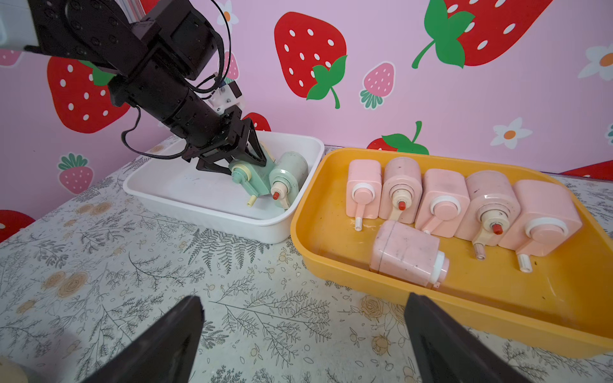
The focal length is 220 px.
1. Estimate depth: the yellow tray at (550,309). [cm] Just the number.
25.3
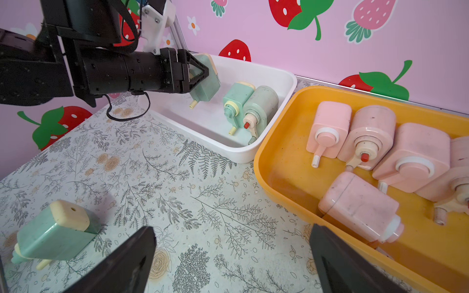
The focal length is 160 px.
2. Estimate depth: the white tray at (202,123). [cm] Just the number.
43.3
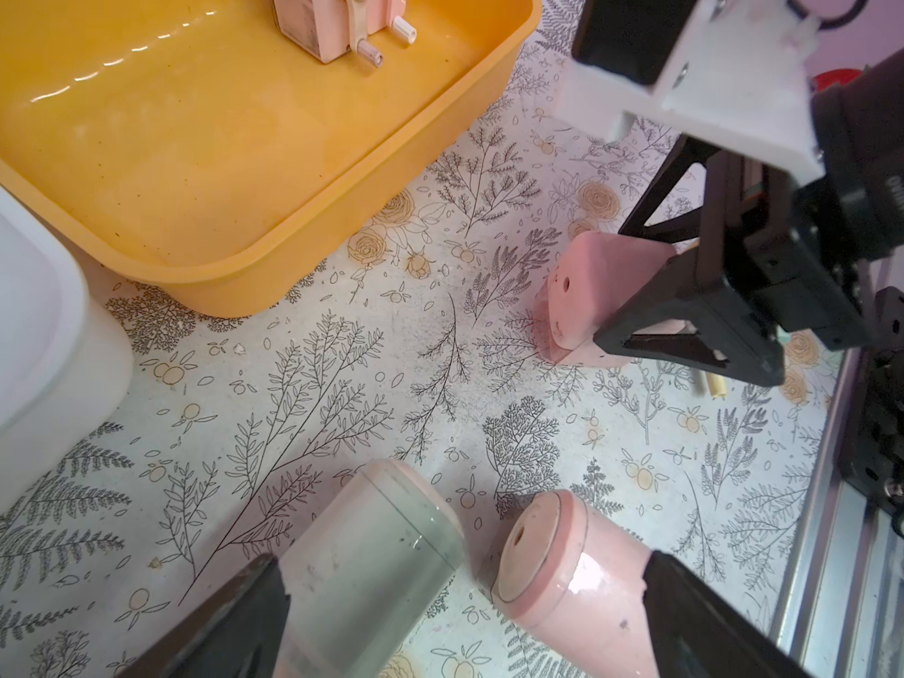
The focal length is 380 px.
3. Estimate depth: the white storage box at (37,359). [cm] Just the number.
15.1
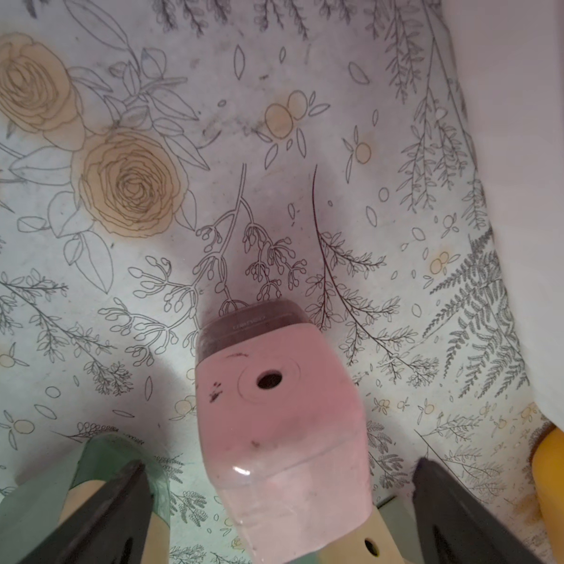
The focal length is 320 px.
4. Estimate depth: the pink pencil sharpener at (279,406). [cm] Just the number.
10.4
